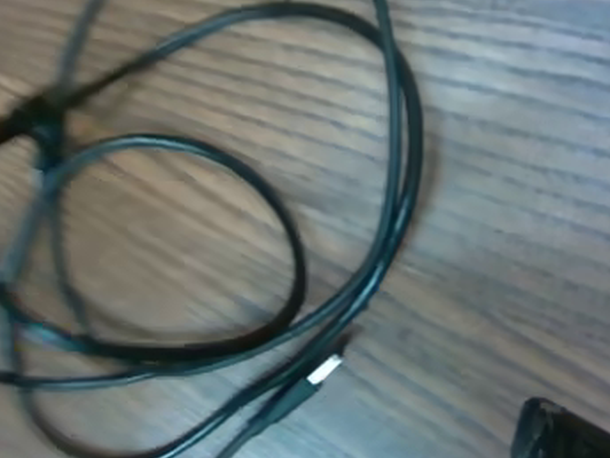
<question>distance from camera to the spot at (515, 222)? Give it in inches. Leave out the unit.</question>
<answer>7.8</answer>
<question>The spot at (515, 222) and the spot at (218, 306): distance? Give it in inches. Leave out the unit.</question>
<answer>4.4</answer>
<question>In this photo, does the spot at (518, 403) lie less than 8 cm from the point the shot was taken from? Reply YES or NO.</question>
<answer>NO</answer>
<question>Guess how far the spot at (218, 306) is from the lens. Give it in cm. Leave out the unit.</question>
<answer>23.0</answer>
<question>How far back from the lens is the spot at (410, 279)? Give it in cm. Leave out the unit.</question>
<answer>20.8</answer>
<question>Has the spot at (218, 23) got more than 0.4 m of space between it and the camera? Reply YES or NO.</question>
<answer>NO</answer>
